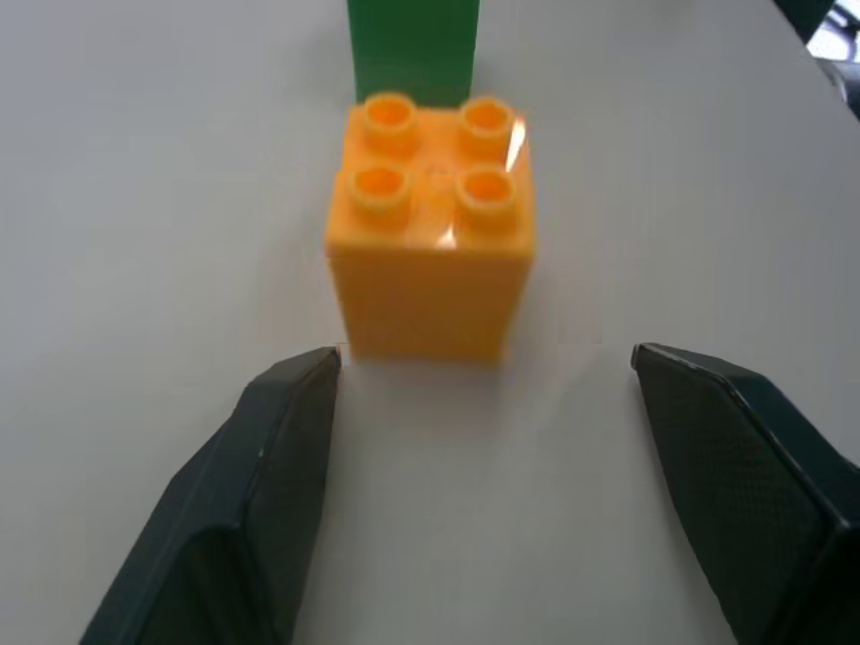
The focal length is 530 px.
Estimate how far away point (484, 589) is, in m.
0.081
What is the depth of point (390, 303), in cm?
8.6
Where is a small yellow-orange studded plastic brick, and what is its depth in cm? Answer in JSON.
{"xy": [432, 231], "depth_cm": 7.7}
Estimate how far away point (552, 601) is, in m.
0.080
